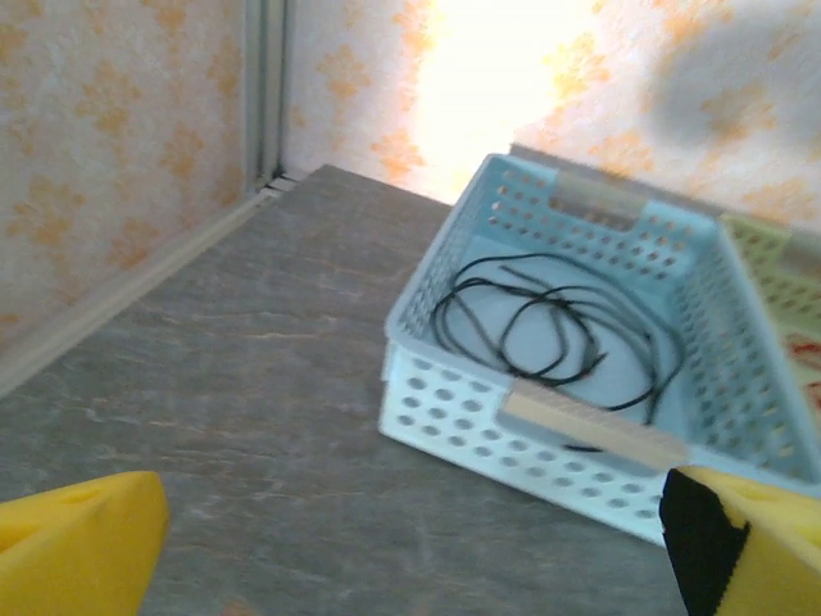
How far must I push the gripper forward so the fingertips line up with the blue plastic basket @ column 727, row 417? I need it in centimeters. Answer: 17.8 centimeters.
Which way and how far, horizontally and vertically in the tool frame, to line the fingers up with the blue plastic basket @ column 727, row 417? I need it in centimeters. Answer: Right by 19.2 centimeters, down by 11.9 centimeters.
